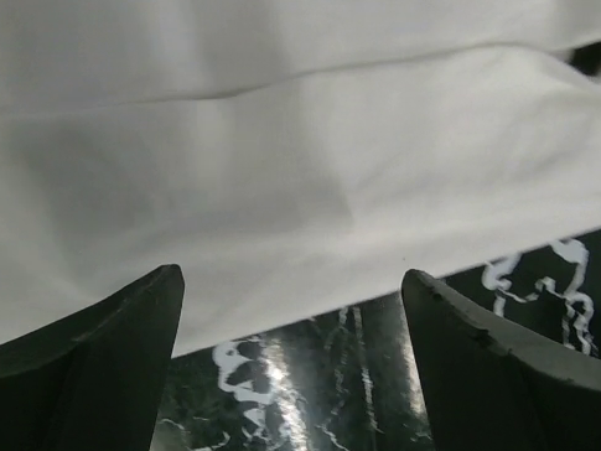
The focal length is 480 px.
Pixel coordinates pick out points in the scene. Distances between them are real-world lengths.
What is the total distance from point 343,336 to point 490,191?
88mm

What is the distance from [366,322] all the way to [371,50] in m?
0.115

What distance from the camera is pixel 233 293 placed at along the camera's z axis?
18.0 cm

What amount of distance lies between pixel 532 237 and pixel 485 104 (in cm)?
7.5

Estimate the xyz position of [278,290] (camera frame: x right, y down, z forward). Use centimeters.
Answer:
(-0.9, 2.5, 18.7)

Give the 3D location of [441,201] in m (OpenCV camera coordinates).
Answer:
(0.057, -0.010, 0.196)

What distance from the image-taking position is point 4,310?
0.153 metres

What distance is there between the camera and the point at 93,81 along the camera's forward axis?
0.441ft

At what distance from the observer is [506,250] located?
0.727 feet

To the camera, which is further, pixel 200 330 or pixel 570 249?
pixel 570 249

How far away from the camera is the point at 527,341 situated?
89 millimetres

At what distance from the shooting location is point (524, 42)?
177 mm

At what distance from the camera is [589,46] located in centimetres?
18.7

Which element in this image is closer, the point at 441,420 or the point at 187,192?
the point at 441,420

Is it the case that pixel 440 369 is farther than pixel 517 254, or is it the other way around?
pixel 517 254

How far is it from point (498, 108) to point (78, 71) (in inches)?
5.88

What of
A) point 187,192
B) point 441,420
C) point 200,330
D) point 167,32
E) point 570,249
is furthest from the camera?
point 570,249

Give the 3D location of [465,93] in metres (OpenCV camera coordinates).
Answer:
(0.061, -0.049, 0.178)

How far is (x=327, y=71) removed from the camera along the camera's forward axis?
0.513 feet

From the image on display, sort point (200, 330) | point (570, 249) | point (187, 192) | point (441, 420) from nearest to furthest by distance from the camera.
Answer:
point (441, 420) < point (187, 192) < point (200, 330) < point (570, 249)

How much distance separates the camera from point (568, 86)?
19.3 cm

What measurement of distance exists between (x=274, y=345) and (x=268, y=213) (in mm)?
61

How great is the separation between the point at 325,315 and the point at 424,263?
0.157 feet
